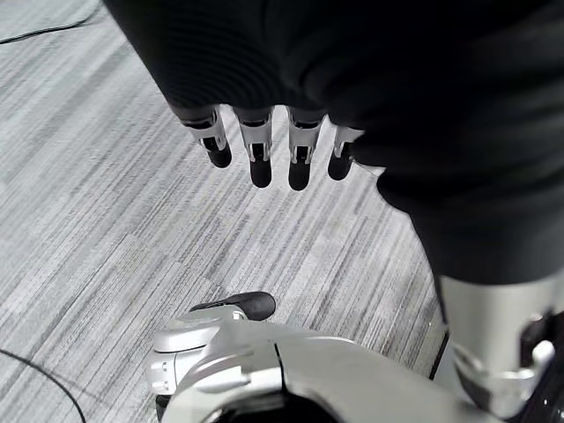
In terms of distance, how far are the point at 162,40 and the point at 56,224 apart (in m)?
0.64

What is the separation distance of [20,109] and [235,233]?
0.51 meters

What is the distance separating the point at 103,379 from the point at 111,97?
0.58 m

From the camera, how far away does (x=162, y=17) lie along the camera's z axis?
0.06 meters

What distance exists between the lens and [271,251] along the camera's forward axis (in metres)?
0.61

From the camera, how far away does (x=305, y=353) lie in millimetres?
143

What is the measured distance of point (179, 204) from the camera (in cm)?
59.1

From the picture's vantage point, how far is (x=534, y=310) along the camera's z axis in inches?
2.71

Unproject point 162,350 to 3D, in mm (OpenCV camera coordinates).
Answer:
(-138, 135, 305)

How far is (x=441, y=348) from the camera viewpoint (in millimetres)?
651

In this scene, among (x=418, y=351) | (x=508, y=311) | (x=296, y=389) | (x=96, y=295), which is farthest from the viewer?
(x=418, y=351)

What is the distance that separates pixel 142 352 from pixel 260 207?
37.1 cm

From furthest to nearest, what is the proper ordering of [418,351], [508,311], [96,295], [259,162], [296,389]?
[418,351]
[96,295]
[259,162]
[296,389]
[508,311]

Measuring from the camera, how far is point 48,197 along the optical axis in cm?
54.8

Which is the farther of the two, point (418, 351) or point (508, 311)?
point (418, 351)

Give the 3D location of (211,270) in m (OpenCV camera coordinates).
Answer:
(-0.162, 0.089, 0.578)

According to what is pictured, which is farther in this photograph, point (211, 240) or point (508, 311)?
point (211, 240)

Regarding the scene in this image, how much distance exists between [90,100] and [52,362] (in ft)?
1.74

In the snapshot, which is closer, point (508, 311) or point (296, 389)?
point (508, 311)

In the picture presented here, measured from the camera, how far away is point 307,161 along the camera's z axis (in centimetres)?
18.2

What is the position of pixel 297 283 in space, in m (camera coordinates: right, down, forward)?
(0.020, 0.125, 0.620)

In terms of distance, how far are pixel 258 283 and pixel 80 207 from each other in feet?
1.28

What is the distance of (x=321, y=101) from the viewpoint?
0.06 m
